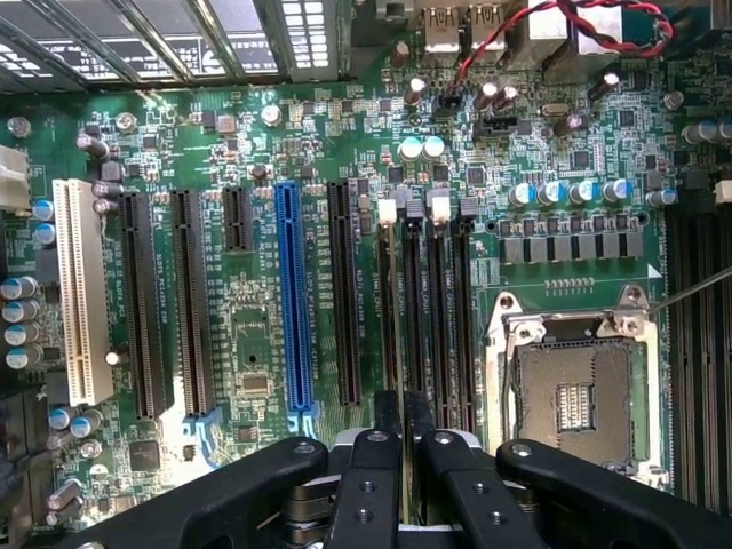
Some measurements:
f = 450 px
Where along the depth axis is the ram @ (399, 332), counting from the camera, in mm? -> Estimated at 189 mm.
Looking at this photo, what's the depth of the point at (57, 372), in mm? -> It's roughly 180 mm from the lens.
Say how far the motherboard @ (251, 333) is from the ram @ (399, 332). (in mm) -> That's roughly 62 mm.
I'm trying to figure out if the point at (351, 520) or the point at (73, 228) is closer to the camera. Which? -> The point at (351, 520) is closer to the camera.
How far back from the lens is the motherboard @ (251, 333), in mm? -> 188 mm.
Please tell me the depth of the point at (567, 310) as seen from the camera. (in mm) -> Roughly 193 mm from the viewpoint.
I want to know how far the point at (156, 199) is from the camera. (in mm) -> Looks like 184 mm.
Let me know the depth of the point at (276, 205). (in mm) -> Around 181 mm.
